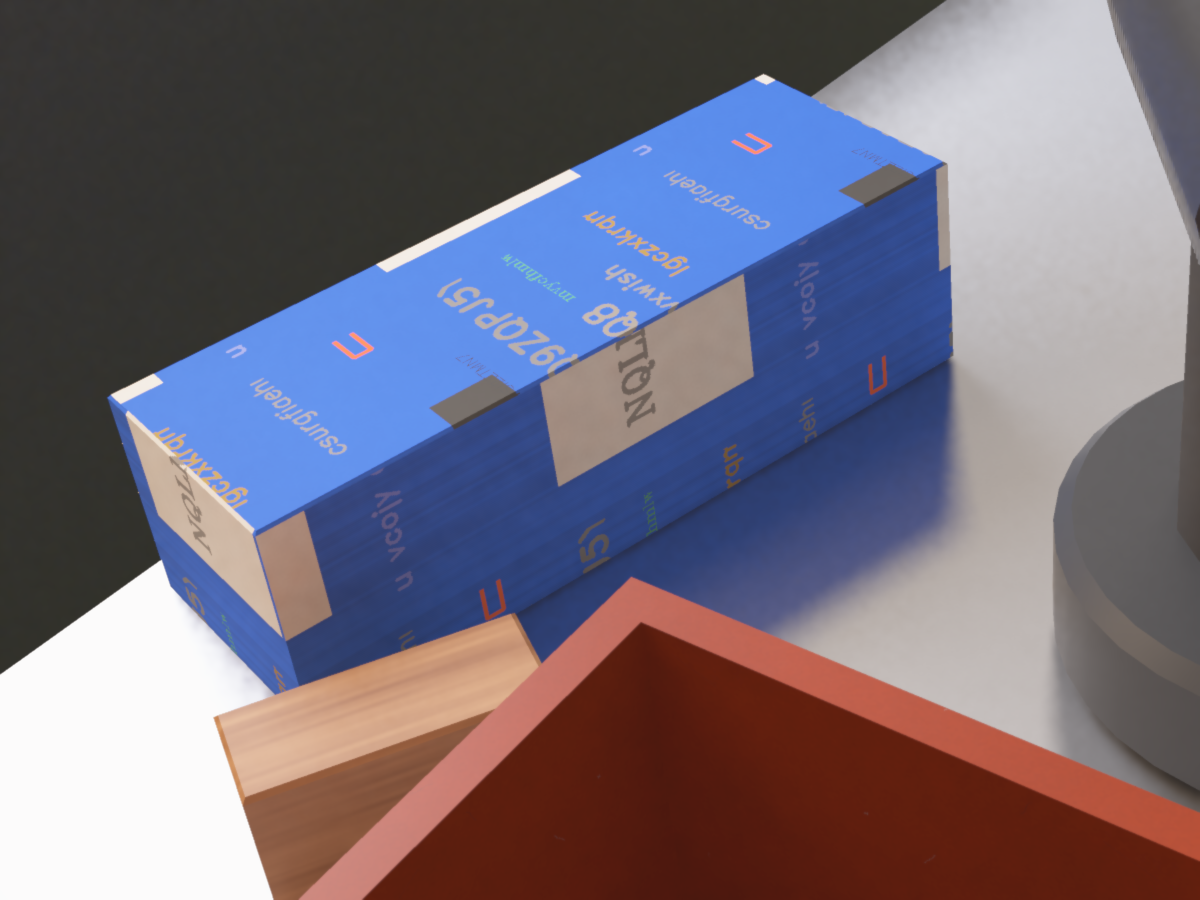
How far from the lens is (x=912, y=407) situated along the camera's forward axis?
1.891ft

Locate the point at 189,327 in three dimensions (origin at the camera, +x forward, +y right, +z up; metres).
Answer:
(0.798, -0.152, 0.045)

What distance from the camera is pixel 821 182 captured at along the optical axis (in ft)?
1.814

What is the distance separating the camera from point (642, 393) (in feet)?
1.714

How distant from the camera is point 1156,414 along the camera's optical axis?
1.658 feet

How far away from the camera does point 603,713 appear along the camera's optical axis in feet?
1.122

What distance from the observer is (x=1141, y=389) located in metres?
0.570

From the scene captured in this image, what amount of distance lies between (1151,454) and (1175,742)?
0.074 meters

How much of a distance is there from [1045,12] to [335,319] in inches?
12.87

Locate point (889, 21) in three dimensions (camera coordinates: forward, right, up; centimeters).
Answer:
(107.7, 14.5, 21.5)

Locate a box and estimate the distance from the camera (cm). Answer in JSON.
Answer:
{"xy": [541, 382], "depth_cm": 50.0}

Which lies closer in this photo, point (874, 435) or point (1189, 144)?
point (1189, 144)

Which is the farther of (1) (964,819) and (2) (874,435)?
(2) (874,435)

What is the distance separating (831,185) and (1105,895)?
277 millimetres

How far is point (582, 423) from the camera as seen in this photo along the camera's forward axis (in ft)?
1.688

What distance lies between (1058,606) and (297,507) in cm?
17.2

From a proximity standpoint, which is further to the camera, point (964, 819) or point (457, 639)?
point (457, 639)

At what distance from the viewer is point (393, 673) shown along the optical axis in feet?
1.529
